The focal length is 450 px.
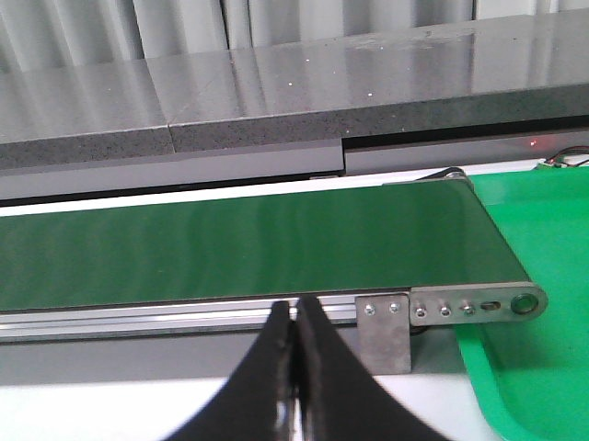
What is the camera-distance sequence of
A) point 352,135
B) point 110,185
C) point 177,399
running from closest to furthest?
1. point 177,399
2. point 352,135
3. point 110,185

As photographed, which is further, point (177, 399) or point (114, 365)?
point (114, 365)

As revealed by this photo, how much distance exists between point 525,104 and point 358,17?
65.5 cm

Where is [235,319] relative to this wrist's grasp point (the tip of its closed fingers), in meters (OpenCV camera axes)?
(-0.041, 0.042, 0.189)

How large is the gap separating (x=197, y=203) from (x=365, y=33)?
2.788 feet

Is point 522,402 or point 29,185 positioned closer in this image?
point 522,402

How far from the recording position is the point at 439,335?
0.342 metres

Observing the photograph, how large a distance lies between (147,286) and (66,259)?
0.304 feet

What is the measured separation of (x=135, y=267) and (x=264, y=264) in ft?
0.327

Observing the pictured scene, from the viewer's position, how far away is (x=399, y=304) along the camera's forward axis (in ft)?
0.944

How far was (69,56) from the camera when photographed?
46.79 inches

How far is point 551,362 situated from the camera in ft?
1.000

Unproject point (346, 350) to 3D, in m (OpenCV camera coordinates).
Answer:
(0.011, 0.027, 0.087)

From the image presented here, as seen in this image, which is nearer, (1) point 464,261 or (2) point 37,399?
(1) point 464,261

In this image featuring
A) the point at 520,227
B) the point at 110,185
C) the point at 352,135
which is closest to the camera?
the point at 520,227

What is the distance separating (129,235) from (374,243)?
0.208 m

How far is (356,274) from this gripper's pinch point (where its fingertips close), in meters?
0.194

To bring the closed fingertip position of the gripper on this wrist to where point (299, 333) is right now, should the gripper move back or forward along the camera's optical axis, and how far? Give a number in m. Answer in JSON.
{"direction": "back", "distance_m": 0.023}

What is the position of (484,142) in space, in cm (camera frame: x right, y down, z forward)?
(24.7, -8.6, 58.4)

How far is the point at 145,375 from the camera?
1.127ft

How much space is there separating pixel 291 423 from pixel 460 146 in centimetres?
57.5

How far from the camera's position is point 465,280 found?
286 millimetres

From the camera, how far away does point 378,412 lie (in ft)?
0.220

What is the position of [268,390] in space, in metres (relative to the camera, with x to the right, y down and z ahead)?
(-0.004, 0.029, 0.074)

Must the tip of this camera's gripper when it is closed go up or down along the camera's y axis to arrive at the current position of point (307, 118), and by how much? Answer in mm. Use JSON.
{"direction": "up", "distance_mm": 146}

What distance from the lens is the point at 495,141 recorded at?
58.2cm

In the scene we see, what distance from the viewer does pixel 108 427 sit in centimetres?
30.6
